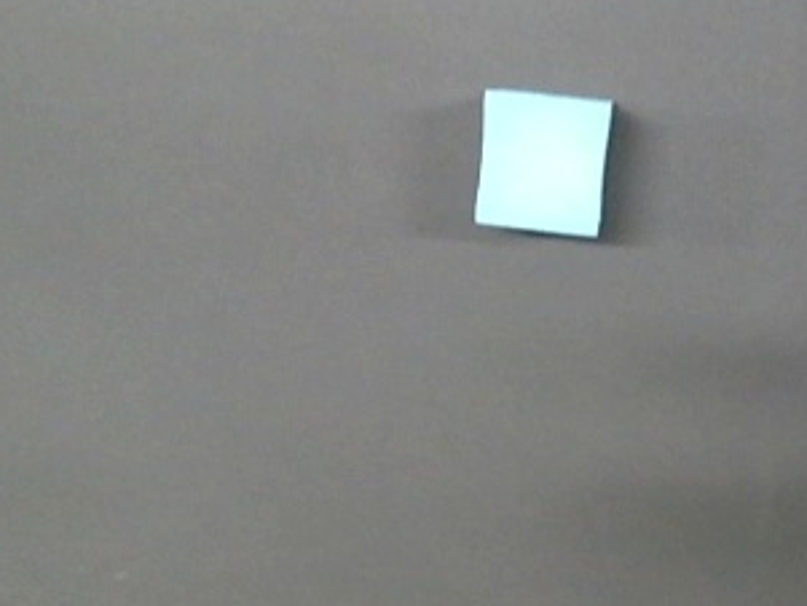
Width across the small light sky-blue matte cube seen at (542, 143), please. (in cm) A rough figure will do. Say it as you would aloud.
Six centimetres
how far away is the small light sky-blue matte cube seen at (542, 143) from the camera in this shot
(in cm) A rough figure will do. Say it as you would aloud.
Forty-eight centimetres
